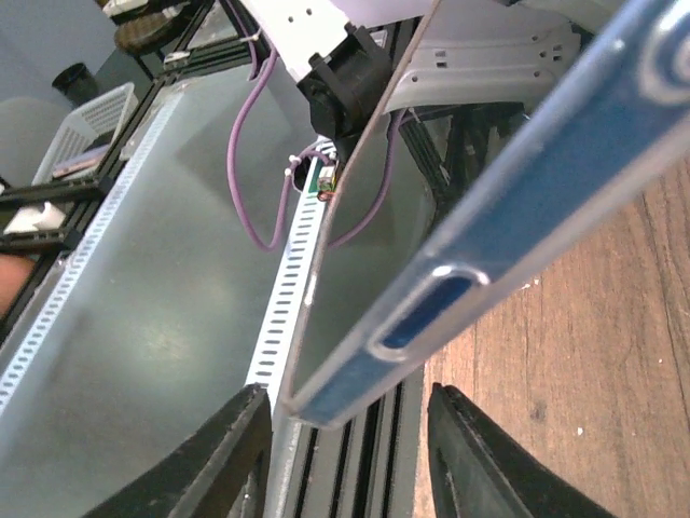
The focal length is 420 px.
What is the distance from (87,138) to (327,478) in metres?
1.31

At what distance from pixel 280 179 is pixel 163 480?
1.714ft

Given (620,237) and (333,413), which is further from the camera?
(620,237)

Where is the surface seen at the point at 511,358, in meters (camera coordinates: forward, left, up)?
(0.337, -0.136, -0.080)

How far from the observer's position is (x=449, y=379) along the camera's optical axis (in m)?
0.35

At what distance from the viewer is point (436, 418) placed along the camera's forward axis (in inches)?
3.38

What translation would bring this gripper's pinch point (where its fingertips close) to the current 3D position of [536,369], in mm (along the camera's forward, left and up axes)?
(231, -149, -52)

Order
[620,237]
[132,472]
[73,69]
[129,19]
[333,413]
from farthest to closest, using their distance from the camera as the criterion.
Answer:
1. [73,69]
2. [129,19]
3. [132,472]
4. [620,237]
5. [333,413]

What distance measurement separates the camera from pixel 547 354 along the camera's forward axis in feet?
1.08

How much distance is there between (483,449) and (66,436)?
0.53 metres

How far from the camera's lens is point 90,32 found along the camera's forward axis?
317.6 centimetres

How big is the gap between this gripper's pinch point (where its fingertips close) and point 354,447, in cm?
27.7

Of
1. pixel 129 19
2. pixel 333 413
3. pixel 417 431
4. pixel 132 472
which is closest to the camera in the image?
pixel 333 413

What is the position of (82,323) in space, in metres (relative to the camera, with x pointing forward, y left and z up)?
(0.546, 0.341, -0.084)

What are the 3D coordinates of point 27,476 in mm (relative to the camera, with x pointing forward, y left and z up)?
(442, 335, -230)

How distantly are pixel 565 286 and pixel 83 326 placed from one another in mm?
561

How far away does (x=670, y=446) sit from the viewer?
27.3cm

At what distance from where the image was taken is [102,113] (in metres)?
1.24

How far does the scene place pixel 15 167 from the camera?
112.5cm

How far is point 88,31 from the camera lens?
3169 mm

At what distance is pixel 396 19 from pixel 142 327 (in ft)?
1.96

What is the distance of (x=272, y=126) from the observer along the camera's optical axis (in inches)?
24.95

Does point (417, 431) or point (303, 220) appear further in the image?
point (303, 220)

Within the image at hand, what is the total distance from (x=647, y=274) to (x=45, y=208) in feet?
2.76

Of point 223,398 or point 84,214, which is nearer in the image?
point 223,398

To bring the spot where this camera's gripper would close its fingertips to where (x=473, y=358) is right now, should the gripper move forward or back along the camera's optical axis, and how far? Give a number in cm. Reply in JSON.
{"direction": "forward", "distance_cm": 25.3}

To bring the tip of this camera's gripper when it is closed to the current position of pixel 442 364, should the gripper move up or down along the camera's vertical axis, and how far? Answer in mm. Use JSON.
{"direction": "down", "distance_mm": 54}
